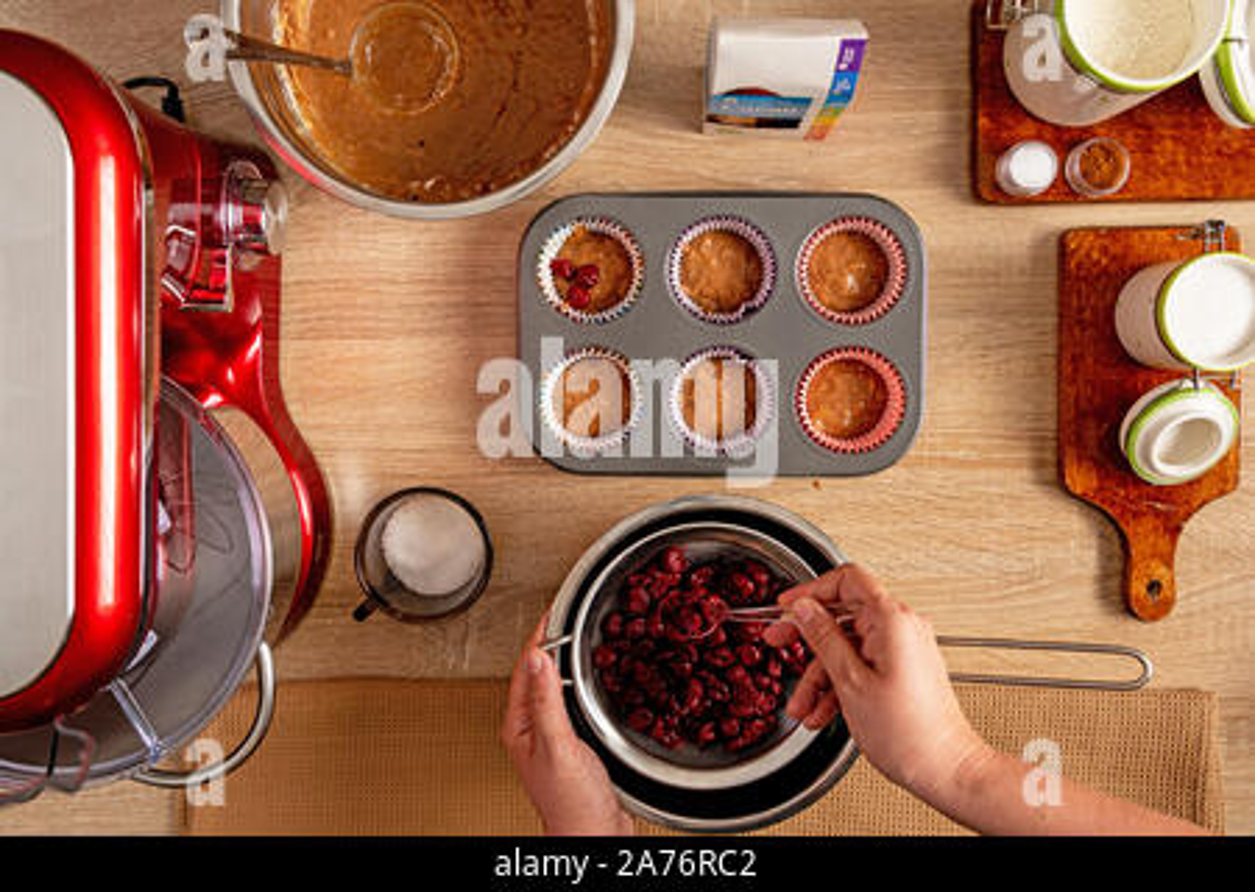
Judging by the image, how wide do you think the metal bowl of cherries seen at (695, 664) is in cm? Tell me briefly. -> 20.5 cm
will need to grip the butter package box seen at (782, 76), how wide is it
Measure in cm. Tell me briefly. -> Somewhere near 9.6 cm.
So how long's the muffin tin seen at (748, 333) in cm? Tell me briefly. -> Around 26.0 cm, longest side.
